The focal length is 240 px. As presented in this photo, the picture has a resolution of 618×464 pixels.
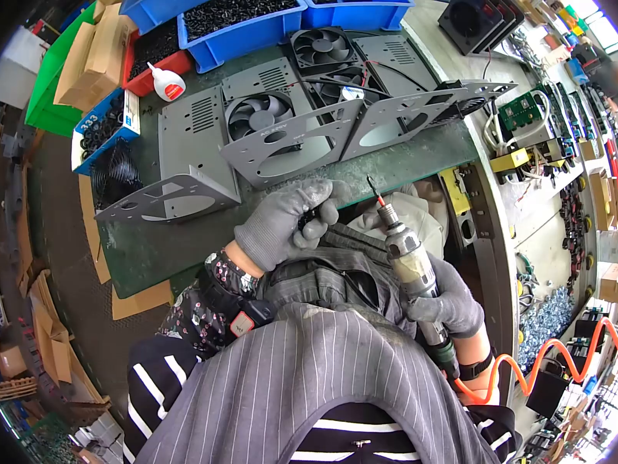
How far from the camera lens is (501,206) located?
1.092 feet

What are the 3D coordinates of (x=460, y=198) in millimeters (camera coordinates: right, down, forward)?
(301, -69, 402)

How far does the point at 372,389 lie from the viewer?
0.175 meters

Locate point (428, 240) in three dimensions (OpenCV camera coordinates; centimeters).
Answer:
(24.3, 1.5, 43.8)

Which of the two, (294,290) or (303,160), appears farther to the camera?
(294,290)

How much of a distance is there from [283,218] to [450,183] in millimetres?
353

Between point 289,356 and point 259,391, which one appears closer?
point 259,391

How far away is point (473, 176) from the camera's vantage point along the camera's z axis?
0.370m

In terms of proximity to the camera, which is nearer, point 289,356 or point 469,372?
point 289,356

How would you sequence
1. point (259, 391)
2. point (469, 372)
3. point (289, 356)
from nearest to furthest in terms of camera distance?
1. point (259, 391)
2. point (289, 356)
3. point (469, 372)

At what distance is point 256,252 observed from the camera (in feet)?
0.809

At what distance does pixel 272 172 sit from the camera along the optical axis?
308 millimetres

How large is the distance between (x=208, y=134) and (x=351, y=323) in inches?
12.26

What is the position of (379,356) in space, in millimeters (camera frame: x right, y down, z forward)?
(62, 111, 186)

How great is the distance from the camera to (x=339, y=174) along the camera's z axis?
12.64 inches

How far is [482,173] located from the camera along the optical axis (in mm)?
341

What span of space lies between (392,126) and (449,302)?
25.5 centimetres

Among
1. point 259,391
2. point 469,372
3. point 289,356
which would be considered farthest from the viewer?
point 469,372

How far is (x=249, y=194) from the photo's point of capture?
31.7 centimetres

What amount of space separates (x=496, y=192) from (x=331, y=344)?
1.290 feet

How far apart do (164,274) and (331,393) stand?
0.296 m

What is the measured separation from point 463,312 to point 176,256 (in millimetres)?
385

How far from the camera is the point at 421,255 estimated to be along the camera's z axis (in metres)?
0.231
